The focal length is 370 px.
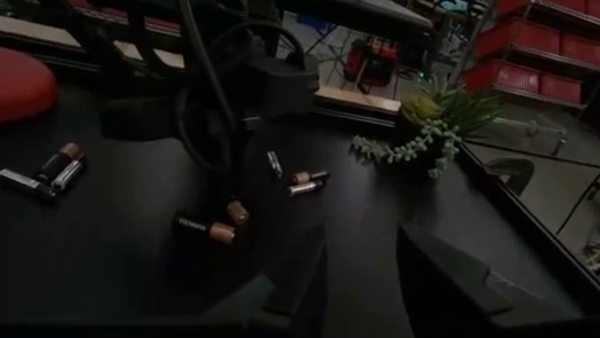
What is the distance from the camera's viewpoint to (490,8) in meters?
3.015

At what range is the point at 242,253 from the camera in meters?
0.302

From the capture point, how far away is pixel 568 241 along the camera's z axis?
207.4 cm

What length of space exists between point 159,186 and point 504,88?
3.271 meters

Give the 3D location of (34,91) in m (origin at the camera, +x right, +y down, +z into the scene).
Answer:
(-0.260, -0.076, 0.381)

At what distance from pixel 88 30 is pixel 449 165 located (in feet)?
1.673

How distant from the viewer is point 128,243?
283mm

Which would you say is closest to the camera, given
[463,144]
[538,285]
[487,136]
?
[538,285]

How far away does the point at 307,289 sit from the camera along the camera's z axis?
6.7 cm

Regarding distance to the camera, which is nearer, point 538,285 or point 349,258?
point 349,258

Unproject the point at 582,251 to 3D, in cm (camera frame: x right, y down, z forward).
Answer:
(161.5, 47.2, 200.8)

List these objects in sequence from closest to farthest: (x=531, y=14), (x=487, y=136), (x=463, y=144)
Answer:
1. (x=463, y=144)
2. (x=531, y=14)
3. (x=487, y=136)

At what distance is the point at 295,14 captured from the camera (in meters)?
0.791

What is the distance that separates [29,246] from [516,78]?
3475mm

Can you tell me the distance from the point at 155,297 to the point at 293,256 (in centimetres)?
20.4

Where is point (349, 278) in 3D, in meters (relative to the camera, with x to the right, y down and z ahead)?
(0.042, 0.092, 0.308)

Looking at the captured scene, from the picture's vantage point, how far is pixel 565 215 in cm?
232.9

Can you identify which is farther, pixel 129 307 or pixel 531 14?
pixel 531 14

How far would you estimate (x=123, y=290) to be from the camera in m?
0.249

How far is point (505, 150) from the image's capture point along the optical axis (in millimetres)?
3041

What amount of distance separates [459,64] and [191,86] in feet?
11.448

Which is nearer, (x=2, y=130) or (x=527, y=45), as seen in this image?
(x=2, y=130)

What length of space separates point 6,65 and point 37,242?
239 mm
